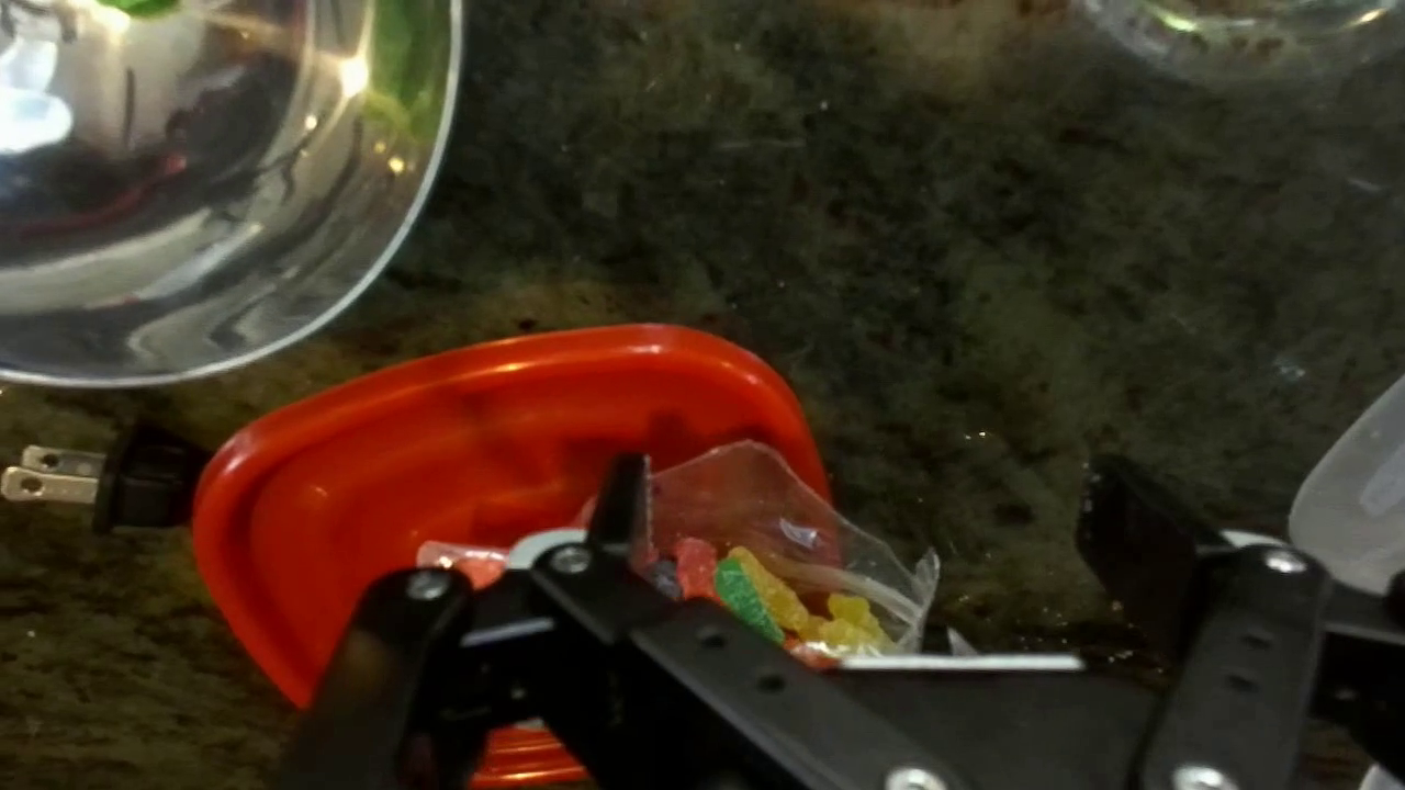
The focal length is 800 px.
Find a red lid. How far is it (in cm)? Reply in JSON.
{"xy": [372, 471], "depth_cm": 19.3}
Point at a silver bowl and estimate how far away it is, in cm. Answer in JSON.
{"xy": [262, 259], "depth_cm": 12.1}
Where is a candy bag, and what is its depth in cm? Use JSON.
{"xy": [767, 527], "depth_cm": 20.0}
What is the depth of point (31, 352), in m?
0.119
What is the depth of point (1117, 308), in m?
0.195
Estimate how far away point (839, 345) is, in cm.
19.6
